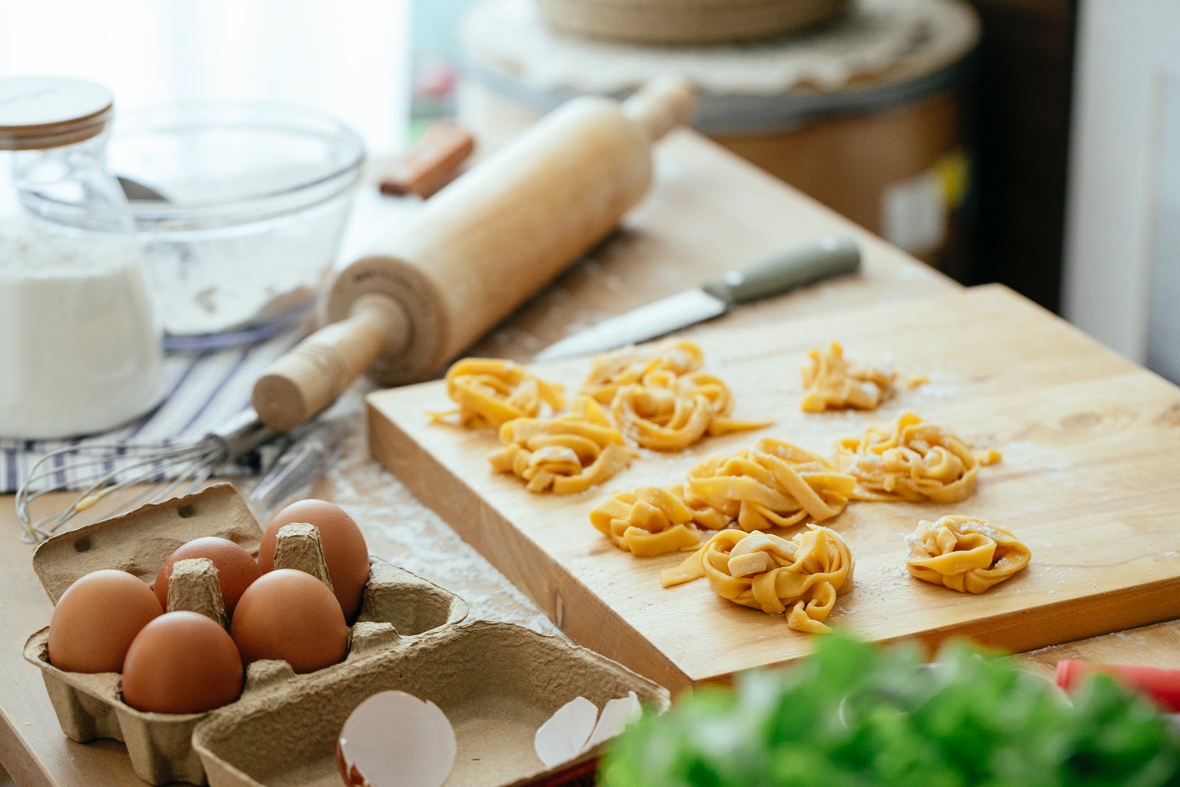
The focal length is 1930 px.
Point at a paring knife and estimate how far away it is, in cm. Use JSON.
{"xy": [717, 297], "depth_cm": 111.7}
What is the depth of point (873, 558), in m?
0.855
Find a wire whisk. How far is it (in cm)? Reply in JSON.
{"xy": [130, 472], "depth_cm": 95.5}
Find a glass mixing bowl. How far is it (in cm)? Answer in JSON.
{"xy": [234, 213], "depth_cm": 103.8}
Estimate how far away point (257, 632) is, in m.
0.759
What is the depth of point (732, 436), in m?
0.950
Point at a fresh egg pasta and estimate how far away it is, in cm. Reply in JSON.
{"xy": [773, 572], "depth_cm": 81.4}
